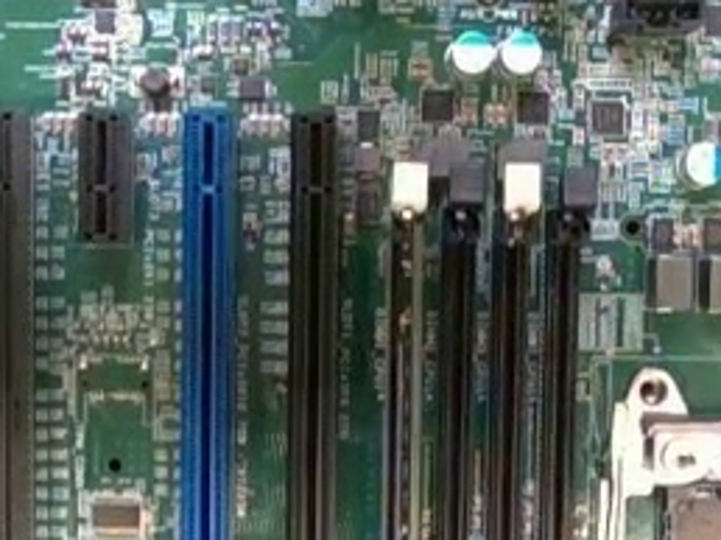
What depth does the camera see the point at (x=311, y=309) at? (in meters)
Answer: roughly 0.215 m
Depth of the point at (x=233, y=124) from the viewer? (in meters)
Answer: roughly 0.219 m
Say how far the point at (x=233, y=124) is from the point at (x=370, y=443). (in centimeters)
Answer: roughly 6.9 cm
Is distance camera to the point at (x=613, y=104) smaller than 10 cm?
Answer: no
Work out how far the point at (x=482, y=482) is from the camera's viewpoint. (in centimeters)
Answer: roughly 21.9 cm
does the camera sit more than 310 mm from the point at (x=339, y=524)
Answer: no
